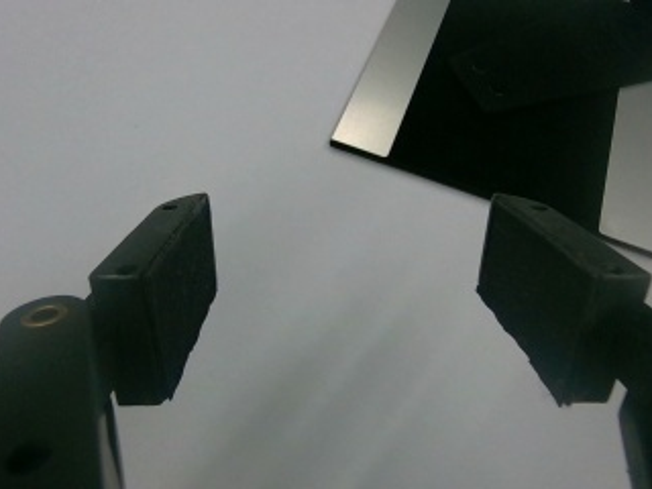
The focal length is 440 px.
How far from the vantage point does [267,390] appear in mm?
170

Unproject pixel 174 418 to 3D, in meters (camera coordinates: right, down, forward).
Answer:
(-0.057, 0.065, 0.164)

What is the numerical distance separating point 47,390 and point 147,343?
20mm

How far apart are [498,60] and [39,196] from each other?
0.25 metres

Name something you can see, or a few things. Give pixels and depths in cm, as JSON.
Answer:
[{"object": "plate", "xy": [524, 133], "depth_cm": 22.7}]

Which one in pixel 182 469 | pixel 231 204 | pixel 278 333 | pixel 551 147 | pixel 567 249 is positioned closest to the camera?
pixel 567 249

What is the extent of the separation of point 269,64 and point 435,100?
0.299 ft

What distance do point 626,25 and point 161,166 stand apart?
0.28 meters

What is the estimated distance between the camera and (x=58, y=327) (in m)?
0.07

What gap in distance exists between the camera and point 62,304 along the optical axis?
75 millimetres

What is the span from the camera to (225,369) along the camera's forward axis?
0.565 ft

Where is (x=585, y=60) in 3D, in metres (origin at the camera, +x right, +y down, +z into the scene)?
(0.148, -0.105, 0.251)

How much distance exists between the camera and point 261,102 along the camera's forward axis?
229mm

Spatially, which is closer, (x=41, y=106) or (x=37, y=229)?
(x=37, y=229)

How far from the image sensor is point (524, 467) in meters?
0.16

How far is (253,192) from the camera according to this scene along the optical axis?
0.21 metres

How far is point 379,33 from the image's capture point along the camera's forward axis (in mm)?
253

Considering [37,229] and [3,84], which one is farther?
[3,84]
